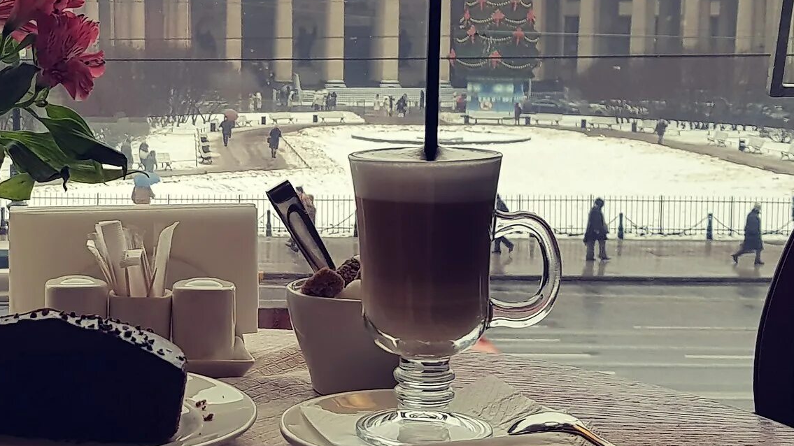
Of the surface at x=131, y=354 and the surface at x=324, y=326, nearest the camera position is the surface at x=131, y=354.
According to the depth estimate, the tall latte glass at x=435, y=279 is 33 inches from the camera.
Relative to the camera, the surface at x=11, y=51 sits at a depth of 39 inches.
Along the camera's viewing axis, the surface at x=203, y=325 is 39 inches out.
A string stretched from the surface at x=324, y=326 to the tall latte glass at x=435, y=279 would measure 5 inches.
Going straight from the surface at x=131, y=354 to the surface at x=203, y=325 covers 8 inches.
